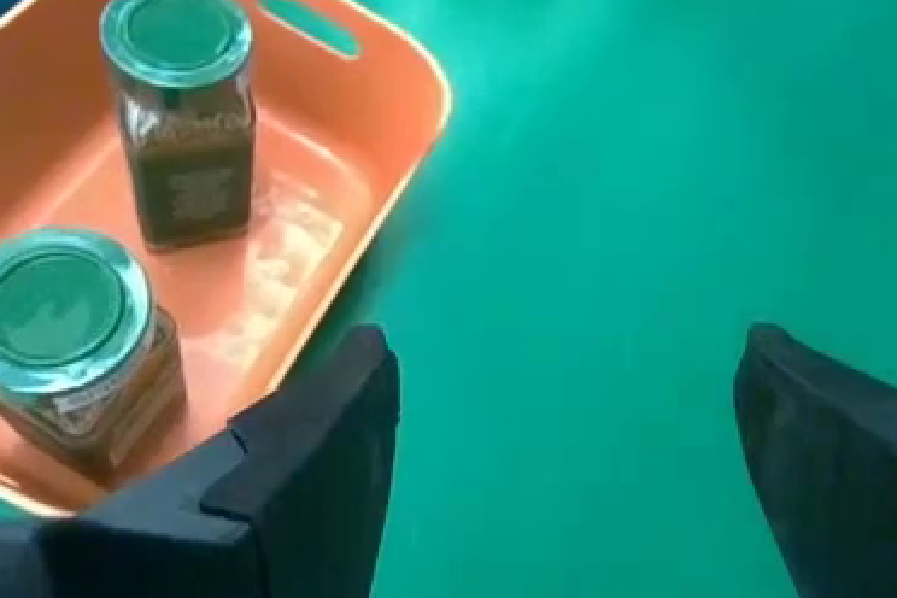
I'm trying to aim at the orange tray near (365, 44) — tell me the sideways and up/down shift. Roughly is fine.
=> Left 63 mm, up 19 mm
